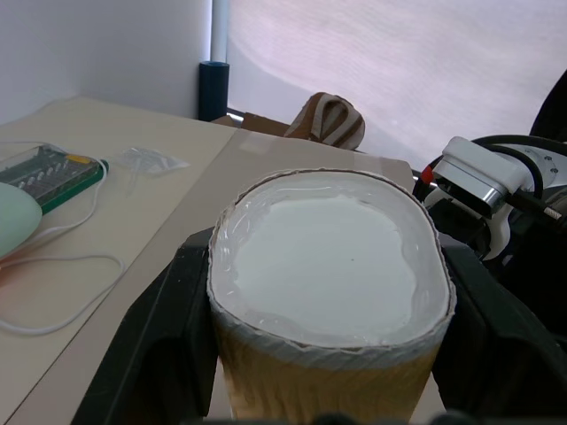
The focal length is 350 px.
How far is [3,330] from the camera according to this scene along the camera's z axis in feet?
0.97

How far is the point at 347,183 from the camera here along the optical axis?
0.292 feet

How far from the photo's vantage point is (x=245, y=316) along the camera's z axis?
63 millimetres

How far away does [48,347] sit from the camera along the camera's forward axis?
0.947 ft

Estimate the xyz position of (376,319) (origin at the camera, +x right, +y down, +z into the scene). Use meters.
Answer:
(0.017, 0.019, 0.063)

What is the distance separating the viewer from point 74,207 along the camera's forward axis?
0.45 meters

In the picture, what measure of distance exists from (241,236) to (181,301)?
20mm

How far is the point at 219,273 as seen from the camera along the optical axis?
71 mm

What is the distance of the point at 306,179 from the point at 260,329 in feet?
0.14

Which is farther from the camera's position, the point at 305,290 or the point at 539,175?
the point at 539,175

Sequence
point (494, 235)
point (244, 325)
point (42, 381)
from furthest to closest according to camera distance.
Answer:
point (42, 381), point (494, 235), point (244, 325)

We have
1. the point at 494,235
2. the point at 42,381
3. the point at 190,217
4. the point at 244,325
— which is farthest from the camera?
the point at 190,217

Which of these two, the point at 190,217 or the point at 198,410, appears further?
the point at 190,217

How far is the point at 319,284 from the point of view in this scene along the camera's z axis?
0.07 metres

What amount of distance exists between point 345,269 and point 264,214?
2.3 centimetres

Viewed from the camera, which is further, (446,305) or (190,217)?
(190,217)

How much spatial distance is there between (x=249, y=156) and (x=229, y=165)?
59mm

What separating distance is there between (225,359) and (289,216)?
0.112ft

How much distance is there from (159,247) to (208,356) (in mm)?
371

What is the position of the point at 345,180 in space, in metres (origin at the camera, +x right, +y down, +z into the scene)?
(0.016, -0.008, 0.090)

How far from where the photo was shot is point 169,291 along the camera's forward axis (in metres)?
0.07

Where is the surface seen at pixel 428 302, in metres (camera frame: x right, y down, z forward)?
(0.027, 0.017, 0.065)

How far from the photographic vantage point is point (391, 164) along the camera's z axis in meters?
0.75
